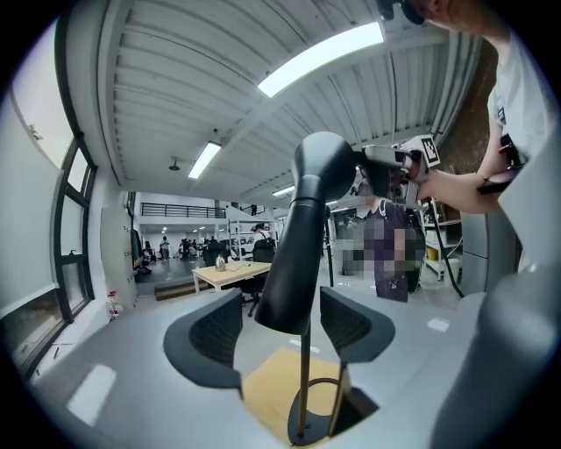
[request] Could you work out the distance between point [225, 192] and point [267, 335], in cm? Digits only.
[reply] 419.1
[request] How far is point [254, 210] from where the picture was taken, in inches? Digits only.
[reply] 206.1
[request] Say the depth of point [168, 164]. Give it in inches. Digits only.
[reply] 84.7
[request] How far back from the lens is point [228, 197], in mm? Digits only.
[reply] 4340
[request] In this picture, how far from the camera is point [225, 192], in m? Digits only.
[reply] 4.270
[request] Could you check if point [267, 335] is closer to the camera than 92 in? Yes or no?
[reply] Yes
